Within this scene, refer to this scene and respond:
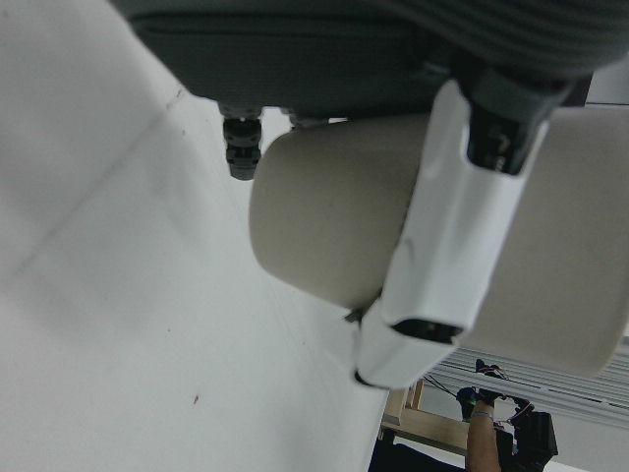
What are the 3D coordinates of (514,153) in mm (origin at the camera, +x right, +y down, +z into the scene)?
(32, -13, 73)

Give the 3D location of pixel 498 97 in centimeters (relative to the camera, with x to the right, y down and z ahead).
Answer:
(2.8, -2.1, 7.0)

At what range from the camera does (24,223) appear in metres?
0.207

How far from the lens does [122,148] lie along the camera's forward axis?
0.253 meters

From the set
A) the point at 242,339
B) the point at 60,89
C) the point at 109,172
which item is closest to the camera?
the point at 60,89

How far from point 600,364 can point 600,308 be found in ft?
0.044

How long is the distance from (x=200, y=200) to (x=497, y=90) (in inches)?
10.91

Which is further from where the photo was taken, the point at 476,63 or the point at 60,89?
the point at 60,89

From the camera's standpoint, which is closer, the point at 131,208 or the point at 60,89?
the point at 60,89

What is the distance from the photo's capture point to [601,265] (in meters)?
0.091

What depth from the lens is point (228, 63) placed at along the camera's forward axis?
0.087 meters

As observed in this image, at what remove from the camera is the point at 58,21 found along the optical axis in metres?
0.210

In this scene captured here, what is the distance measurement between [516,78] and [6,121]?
20.8cm

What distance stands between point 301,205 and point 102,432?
0.226m

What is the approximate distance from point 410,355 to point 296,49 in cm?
6.3

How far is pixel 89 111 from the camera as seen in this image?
0.760ft

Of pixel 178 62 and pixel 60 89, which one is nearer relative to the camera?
pixel 178 62

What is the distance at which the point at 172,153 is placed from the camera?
290 millimetres

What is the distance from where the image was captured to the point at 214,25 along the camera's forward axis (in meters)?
0.077

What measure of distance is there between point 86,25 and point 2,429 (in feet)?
0.641

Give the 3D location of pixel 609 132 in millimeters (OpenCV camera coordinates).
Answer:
(61, -21, 95)

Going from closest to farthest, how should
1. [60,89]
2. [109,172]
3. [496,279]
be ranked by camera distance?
[496,279] < [60,89] < [109,172]

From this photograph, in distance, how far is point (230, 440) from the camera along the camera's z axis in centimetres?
39.9
